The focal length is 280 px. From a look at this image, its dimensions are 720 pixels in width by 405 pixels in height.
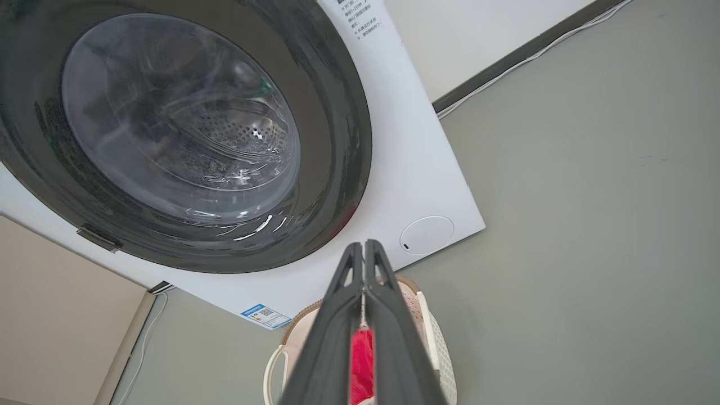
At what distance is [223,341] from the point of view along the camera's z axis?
0.918 m

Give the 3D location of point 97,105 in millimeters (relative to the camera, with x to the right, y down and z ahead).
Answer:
(-366, -162, 362)

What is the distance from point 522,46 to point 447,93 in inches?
10.97

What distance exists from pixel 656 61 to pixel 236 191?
3.228 ft

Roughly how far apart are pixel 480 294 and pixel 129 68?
0.663m

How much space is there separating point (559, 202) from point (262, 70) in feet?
1.911

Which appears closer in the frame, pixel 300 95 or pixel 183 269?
pixel 300 95

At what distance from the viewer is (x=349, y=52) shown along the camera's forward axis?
325mm

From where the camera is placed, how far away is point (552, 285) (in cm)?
46.4

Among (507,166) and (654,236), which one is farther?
(507,166)

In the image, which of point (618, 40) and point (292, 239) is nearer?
point (292, 239)

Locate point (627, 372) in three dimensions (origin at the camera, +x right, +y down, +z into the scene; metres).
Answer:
(0.354, 0.200, 0.344)

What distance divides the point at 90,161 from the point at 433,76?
950 millimetres

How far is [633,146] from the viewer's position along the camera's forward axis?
1.721 ft

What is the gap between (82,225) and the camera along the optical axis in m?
0.430

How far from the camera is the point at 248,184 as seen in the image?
19.12 inches

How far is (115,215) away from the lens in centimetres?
44.4

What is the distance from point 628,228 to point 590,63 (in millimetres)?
556

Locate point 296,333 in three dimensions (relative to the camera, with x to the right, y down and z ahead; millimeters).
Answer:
(-133, 225, 555)

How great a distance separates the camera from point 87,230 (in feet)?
1.417

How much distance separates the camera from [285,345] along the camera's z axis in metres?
0.537
